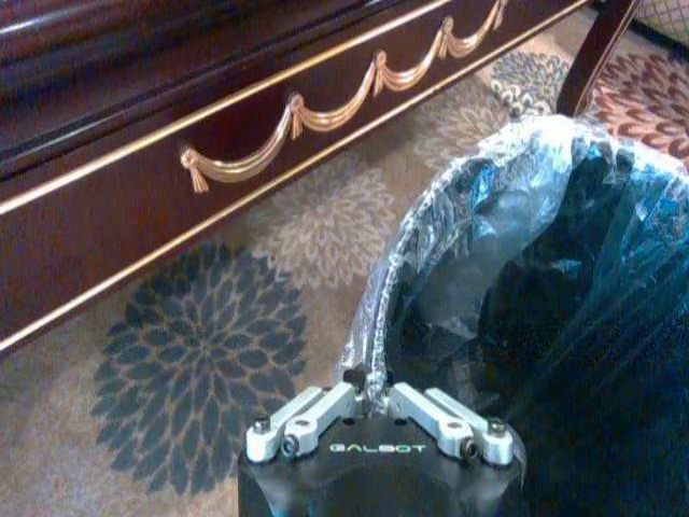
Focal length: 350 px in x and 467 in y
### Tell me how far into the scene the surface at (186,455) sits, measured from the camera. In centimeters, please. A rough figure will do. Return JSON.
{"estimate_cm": 57}

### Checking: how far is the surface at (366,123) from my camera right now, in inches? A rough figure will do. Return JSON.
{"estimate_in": 18}

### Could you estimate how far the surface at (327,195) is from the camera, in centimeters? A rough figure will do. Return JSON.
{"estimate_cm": 83}

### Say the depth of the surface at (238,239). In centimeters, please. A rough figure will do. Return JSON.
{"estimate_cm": 77}

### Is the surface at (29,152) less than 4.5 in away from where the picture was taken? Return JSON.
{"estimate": false}

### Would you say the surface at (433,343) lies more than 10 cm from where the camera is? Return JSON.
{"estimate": true}

